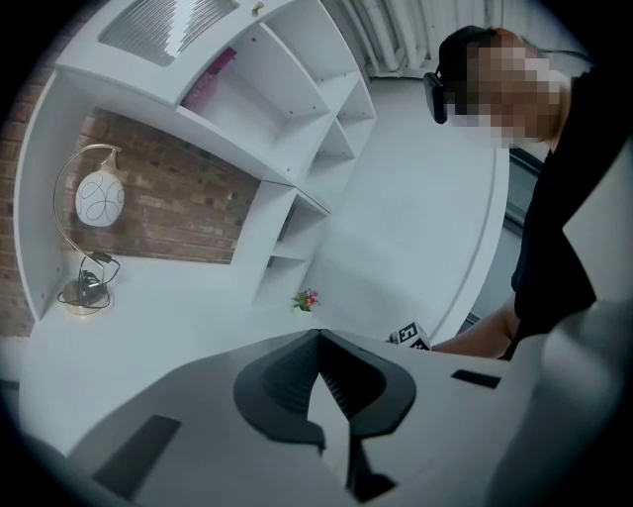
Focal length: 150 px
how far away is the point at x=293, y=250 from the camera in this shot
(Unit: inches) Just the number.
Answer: 31.0
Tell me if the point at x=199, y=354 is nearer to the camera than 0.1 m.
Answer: no
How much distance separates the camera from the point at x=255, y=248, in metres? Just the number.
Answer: 0.579
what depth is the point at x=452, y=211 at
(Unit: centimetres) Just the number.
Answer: 61.3
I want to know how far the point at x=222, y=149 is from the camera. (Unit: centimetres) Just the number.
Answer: 33.8
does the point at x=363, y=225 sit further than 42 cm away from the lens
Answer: yes
